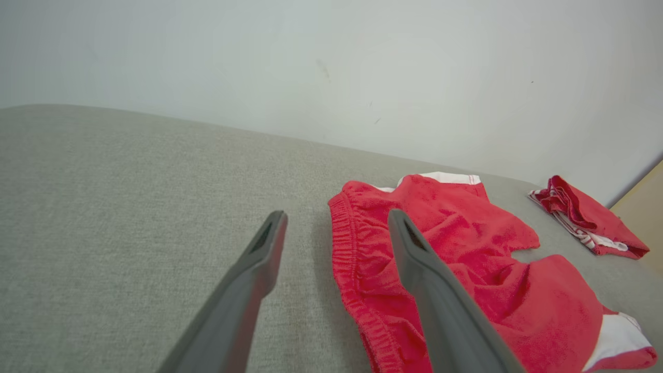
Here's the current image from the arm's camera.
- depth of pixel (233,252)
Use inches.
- About 7.5 in
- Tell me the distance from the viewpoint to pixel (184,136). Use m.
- About 0.308 m
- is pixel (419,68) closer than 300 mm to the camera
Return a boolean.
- False
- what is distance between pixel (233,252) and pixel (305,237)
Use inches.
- About 2.4 in
